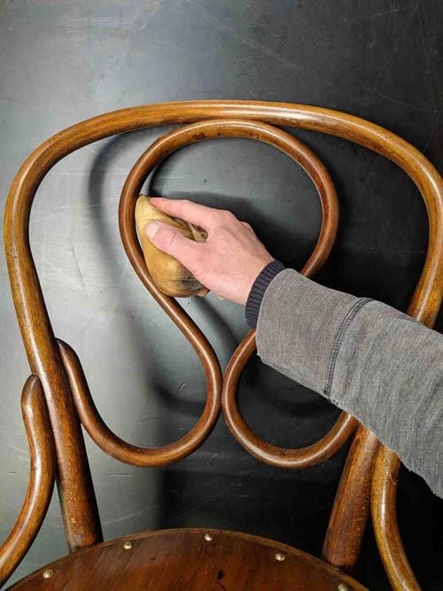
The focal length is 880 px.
From the camera, how far is the ribbed knit cuff?
A) 156.5 centimetres
B) 263.6 centimetres
C) 93.0 centimetres
C

Need the ribbed knit cuff's length.
A) 3.4 centimetres
B) 7.2 centimetres
C) 4.9 centimetres
D) 2.3 centimetres
B

